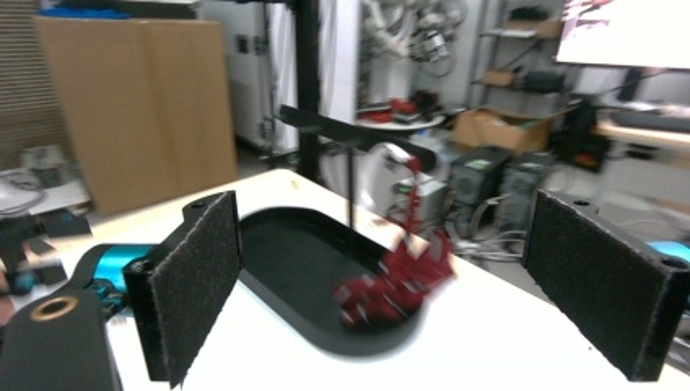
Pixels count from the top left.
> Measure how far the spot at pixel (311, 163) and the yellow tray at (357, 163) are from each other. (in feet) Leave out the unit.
no yellow tray visible
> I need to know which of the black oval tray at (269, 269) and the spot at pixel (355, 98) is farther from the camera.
spot at pixel (355, 98)
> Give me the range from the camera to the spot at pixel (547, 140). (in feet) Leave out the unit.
8.1
